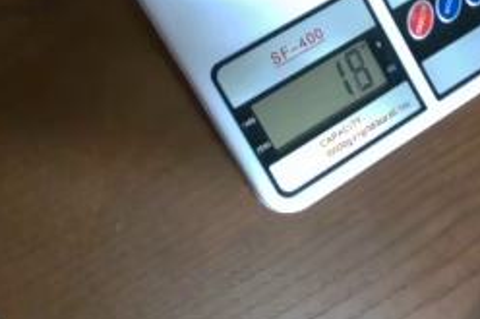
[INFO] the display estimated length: 5.1 centimetres
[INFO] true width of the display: 1.9 centimetres
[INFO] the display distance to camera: 23.4 centimetres
